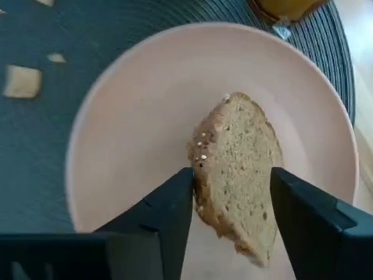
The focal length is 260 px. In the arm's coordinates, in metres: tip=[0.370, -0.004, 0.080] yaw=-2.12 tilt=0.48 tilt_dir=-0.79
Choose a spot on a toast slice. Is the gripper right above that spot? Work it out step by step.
Toast slice: pixel (234, 174)
Where the gripper would land: (235, 180)
Error right in the image ≈ 0.000 m
Error up in the image ≈ 0.002 m
Image right, in the arm's axes = (cos(yaw), sin(yaw)) = (cos(-2.12), sin(-2.12)) = (-0.522, -0.853)
Image up, in the arm's axes = (-sin(yaw), cos(yaw)) = (0.853, -0.522)
Move = error right × image right + error up × image up = 0.000 × (-0.522, -0.853) + 0.002 × (0.853, -0.522) = (0.002, -0.001) m
New position = tip + move = (0.370, -0.004) + (0.002, -0.001) = (0.372, -0.005) m
Length of the move = √(0.002² + (-0.001)²) = 0.002 m
Lined up (within 0.02 m)? 0.002 < 0.02, so yes
